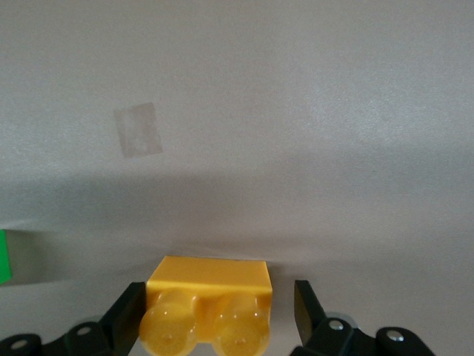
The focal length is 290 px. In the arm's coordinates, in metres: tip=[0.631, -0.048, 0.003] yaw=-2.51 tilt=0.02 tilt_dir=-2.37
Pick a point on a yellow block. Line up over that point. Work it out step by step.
Yellow block: at (212, 300)
Spot straight below the gripper: (221, 289)
Offset right in the image ≈ -0.004 m
Offset up in the image ≈ 0.005 m (measured in the arm's xy plane; from this camera angle, the point appears below the landing spot)
Image right, in the arm's axes = (cos(yaw), sin(yaw)) = (cos(-2.51), sin(-2.51)) = (-0.807, -0.590)
Image up, in the arm's axes = (-sin(yaw), cos(yaw)) = (0.590, -0.807)
Move = offset right · image right + offset up · image up = -0.004 · (-0.807, -0.590) + 0.005 · (0.590, -0.807) = (0.006, -0.002) m
New position = tip + move = (0.631, -0.048) + (0.006, -0.002) = (0.637, -0.050) m
Distance to move = √(0.006² + (-0.002)²) = 0.006 m
Lined up to begin with (within 0.02 m)? 0.006 < 0.02, so yes
